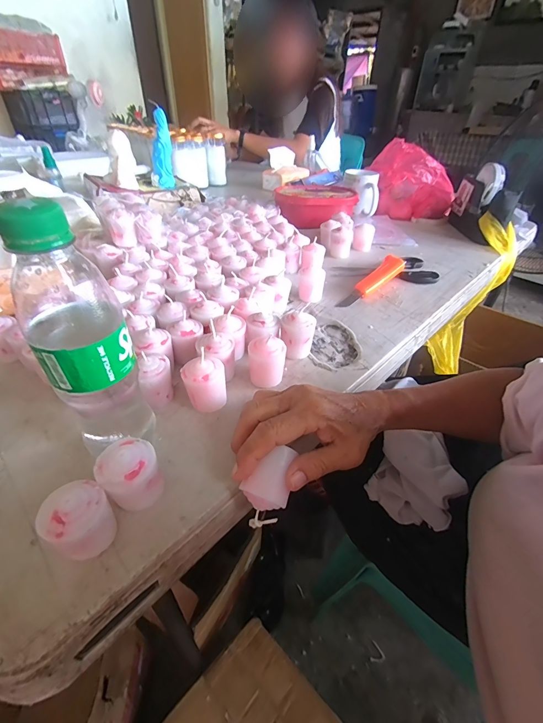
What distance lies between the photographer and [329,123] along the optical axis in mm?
1328

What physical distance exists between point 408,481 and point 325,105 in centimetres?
145.1

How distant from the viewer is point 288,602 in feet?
2.705

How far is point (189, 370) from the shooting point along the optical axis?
0.294 metres

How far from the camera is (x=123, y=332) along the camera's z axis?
0.679ft

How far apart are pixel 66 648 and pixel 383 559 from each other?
1.306 feet

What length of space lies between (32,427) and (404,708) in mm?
937

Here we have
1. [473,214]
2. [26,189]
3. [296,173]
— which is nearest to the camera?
[26,189]

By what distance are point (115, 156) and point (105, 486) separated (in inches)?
29.40

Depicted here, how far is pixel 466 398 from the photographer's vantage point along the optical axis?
0.309 metres

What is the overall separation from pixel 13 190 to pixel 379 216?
0.763 m

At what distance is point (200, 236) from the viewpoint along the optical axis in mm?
558

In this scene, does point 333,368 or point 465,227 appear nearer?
point 333,368

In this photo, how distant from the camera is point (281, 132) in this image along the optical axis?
4.998 feet

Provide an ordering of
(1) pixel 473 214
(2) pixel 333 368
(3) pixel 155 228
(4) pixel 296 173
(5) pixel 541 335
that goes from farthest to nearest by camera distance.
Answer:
(4) pixel 296 173 > (5) pixel 541 335 > (1) pixel 473 214 > (3) pixel 155 228 > (2) pixel 333 368

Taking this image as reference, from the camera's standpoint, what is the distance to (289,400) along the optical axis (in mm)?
267

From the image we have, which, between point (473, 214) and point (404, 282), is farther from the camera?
point (473, 214)

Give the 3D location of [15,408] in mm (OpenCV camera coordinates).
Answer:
(-243, 44, 311)

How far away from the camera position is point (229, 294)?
40.4 centimetres

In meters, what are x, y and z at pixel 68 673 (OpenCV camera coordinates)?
(-0.122, 0.188, 0.196)

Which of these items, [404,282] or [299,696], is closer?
[404,282]

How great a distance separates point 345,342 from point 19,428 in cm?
35.5

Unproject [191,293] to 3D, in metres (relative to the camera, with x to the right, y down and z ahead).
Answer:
(-0.098, -0.083, 0.398)
